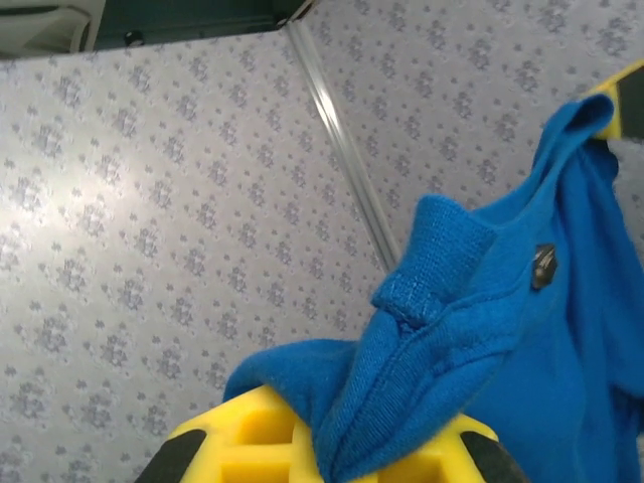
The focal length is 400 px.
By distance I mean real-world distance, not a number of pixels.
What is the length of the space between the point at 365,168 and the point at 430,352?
2.907 ft

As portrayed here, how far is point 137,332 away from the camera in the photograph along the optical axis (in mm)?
619

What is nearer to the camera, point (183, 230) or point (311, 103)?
point (183, 230)

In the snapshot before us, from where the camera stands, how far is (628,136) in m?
0.24

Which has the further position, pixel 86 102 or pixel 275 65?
pixel 275 65

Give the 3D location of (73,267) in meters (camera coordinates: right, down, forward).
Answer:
(-0.374, 0.037, 0.578)

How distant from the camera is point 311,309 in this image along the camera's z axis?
0.83m

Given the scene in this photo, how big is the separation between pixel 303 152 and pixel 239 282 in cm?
32.5

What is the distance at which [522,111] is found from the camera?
64.5cm

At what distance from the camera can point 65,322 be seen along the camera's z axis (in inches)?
22.15

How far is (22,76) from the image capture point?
56.9 cm

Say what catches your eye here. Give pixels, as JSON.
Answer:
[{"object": "small dark tag", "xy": [543, 265]}]

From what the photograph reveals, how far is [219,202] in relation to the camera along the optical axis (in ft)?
2.42

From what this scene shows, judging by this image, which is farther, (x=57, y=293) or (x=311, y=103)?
(x=311, y=103)

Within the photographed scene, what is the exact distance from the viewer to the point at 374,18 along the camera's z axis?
0.76 metres

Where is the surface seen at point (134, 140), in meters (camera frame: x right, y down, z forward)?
(-0.322, -0.170, 0.655)

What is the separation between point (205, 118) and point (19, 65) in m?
0.28

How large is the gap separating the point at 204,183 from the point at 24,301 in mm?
327
